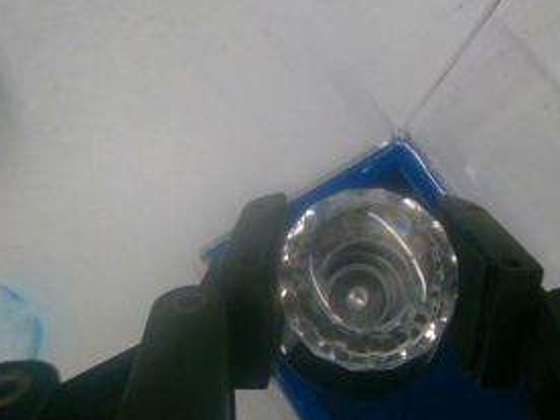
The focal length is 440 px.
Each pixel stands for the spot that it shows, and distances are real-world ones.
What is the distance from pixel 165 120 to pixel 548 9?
17.7cm

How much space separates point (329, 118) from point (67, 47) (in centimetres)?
12.1

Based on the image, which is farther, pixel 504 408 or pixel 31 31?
pixel 31 31

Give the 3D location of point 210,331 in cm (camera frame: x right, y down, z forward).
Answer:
(-1.0, 1.8, 6.7)

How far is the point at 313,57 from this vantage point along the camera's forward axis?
0.632 ft

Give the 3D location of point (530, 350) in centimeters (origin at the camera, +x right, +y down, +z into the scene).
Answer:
(4.3, 2.4, 7.1)

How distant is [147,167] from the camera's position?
0.184 metres

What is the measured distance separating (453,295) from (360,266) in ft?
0.060

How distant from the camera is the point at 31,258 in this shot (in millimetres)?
177

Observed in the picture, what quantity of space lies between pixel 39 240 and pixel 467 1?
0.208 m

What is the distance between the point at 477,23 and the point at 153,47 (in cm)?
14.5

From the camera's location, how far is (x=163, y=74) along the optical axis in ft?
0.647

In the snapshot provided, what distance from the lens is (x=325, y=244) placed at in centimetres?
8.6

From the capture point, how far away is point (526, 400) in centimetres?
7.0

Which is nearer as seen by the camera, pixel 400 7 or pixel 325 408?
pixel 325 408

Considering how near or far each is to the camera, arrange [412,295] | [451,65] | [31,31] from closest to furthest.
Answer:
[412,295]
[451,65]
[31,31]

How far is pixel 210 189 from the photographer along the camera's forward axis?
0.585ft

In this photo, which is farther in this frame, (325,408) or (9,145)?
(9,145)

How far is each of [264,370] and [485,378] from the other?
4.0cm

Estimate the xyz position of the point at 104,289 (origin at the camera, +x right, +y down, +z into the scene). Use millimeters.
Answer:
(-65, 30, 171)

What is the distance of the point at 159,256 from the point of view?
0.172 m

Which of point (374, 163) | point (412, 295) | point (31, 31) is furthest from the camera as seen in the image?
point (31, 31)

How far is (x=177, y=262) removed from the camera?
0.171m
